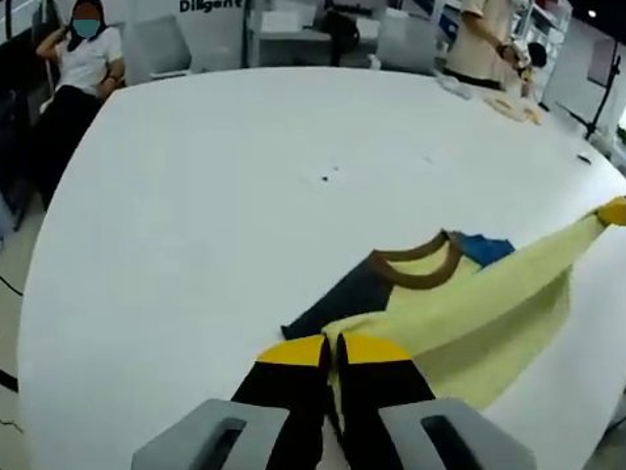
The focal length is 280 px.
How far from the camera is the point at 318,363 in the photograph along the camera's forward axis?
9.1 cm

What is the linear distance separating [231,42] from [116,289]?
240.2cm

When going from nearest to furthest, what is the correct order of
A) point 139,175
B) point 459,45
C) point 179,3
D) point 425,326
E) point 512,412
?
point 425,326 → point 512,412 → point 139,175 → point 459,45 → point 179,3

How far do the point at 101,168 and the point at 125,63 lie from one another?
1.200m

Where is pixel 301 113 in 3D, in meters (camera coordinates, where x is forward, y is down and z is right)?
(0.563, -0.261, -0.029)

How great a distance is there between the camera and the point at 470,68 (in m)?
1.060

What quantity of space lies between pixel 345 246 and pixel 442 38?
124.00 inches

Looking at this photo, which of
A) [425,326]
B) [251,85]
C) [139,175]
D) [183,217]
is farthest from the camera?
[251,85]

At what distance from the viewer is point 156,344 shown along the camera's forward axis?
230 mm

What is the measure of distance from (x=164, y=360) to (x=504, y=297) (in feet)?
0.963

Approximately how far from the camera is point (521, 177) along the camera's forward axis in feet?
1.690

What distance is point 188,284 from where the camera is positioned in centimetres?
28.0

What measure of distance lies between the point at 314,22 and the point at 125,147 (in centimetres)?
223.4

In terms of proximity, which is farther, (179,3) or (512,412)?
(179,3)

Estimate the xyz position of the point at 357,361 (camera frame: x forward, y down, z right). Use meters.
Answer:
(0.090, 0.045, 0.015)

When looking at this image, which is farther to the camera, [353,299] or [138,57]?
[138,57]

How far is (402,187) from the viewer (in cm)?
42.7

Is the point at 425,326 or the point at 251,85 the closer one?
the point at 425,326

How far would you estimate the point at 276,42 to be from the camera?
1812 millimetres

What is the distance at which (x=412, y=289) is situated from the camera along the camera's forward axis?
29.8 centimetres

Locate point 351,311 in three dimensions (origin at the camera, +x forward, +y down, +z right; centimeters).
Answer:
(27.5, 7.8, 3.8)

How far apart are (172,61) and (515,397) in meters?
2.051

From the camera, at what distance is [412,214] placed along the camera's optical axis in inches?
15.27
